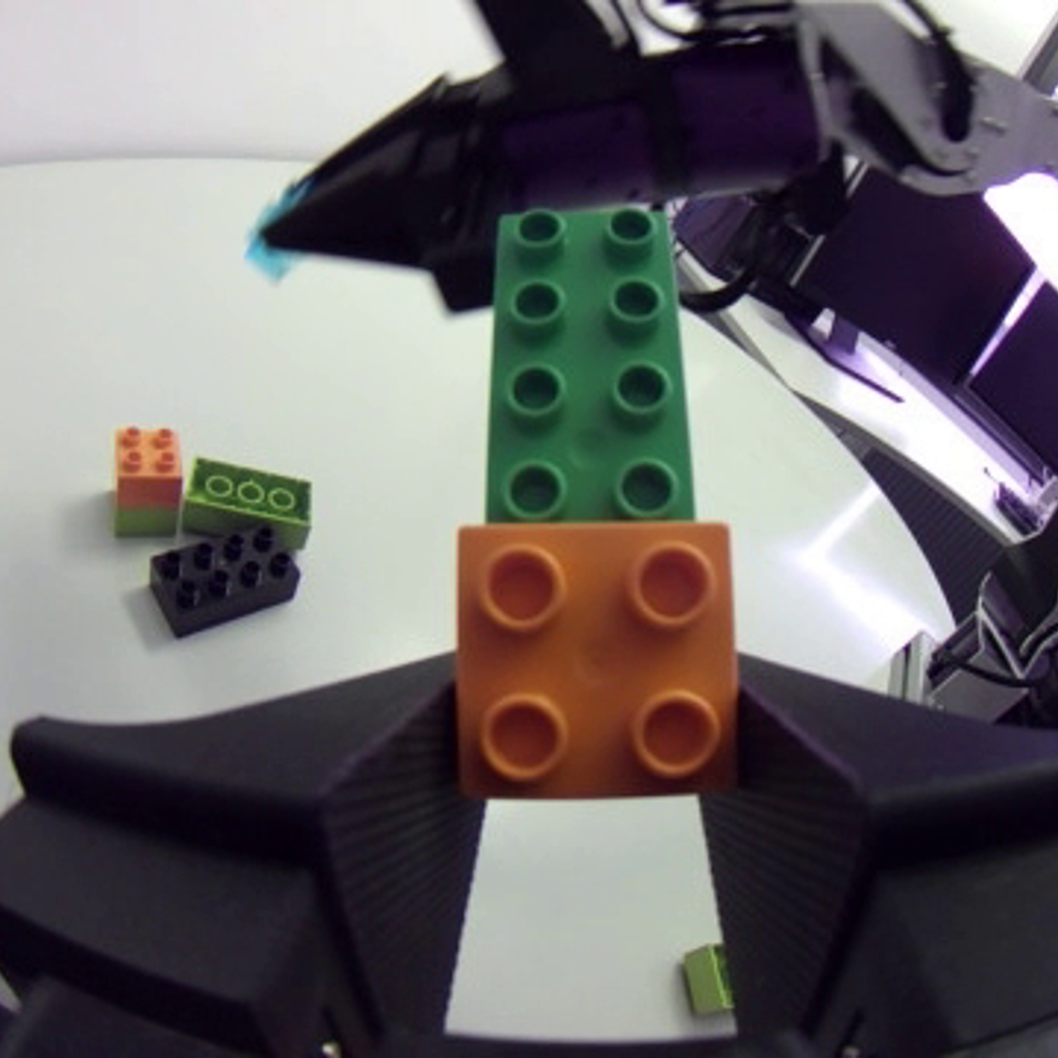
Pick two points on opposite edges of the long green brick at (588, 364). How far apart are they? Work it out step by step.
Real span ≈ 2.8 cm
Endpoints: (492, 367), (680, 363)
Apparent span = √((680 − 492)² + (367 − 363)²) = 188 px
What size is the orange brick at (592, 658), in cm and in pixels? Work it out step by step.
Real span ≈ 3.5 cm
Endpoints: (456, 658), (733, 658)
Apparent span = 733 − 456 = 277 px
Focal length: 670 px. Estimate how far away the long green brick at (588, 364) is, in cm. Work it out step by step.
Distance = focal length × real span ÷ apparent span = 670 × 2.8 ÷ 188 = 10.0 cm
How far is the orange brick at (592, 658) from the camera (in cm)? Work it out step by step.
Distance = focal length × real span ÷ apparent span = 670 × 3.5 ÷ 277 = 8.5 cm
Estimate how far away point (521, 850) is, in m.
0.247
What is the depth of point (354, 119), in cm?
77.2
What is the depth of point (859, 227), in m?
1.199
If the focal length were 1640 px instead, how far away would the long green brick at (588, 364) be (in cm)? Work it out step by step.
Distance = focal length × real span ÷ apparent span = 1640 × 2.8 ÷ 188 = 24.4 cm
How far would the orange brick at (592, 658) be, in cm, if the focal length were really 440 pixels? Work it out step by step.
Distance = focal length × real span ÷ apparent span = 440 × 3.5 ÷ 277 = 5.6 cm
